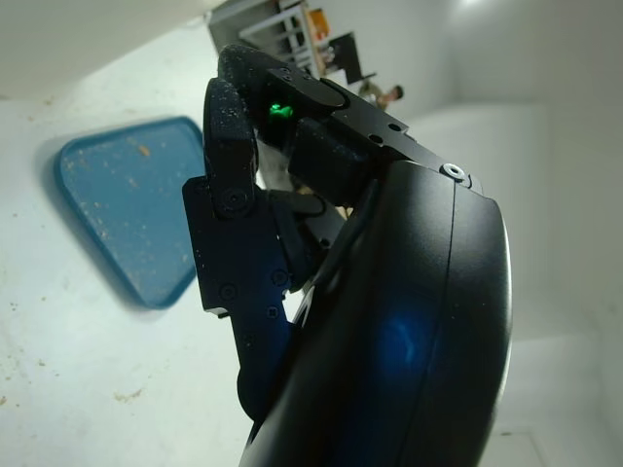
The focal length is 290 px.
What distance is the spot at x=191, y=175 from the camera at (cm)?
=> 38.4
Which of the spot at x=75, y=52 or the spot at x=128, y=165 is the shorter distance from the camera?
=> spot at x=75, y=52
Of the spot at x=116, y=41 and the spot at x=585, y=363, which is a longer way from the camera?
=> spot at x=585, y=363
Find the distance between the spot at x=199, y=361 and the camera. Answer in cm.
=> 32.4
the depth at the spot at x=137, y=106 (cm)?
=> 32.1
